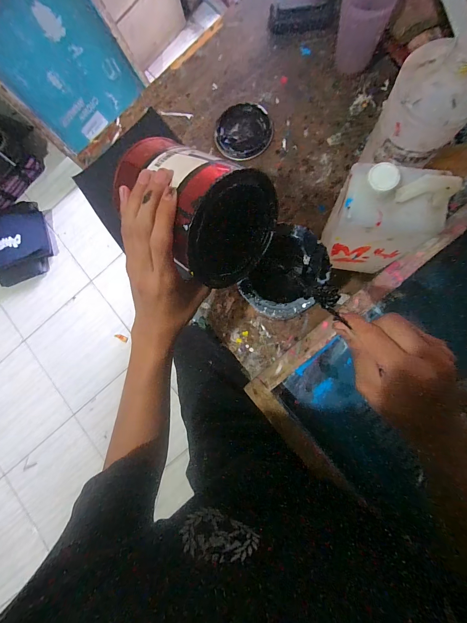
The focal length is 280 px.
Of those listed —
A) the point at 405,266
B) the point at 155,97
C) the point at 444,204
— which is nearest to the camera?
the point at 444,204

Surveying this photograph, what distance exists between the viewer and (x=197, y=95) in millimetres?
516

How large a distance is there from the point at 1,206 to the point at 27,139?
0.995ft

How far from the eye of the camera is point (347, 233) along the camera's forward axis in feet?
1.02

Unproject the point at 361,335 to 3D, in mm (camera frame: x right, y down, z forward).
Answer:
(109, 21, 240)

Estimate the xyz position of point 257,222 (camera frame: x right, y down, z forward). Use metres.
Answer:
(0.024, -0.088, 0.280)

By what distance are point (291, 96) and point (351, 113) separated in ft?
0.35

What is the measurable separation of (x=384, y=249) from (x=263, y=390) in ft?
0.81

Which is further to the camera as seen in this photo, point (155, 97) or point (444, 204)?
point (155, 97)

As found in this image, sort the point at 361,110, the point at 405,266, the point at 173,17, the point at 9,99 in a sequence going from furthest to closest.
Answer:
the point at 173,17 → the point at 9,99 → the point at 361,110 → the point at 405,266

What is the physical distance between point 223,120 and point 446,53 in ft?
1.15

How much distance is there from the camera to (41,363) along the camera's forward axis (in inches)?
46.44

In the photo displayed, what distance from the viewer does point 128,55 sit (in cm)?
102.6

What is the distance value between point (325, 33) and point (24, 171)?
129.1 centimetres

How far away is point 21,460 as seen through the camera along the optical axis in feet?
3.73

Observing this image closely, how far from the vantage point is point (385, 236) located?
0.30 meters

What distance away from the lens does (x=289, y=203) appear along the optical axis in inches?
18.78

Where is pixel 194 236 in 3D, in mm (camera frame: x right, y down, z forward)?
(-35, -67, 252)

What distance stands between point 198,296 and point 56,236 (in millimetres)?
1174

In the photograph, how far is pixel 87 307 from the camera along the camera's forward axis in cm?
117.1

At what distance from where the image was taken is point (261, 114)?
0.49m

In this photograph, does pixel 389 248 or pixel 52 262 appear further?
pixel 52 262

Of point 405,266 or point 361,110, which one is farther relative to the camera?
point 361,110
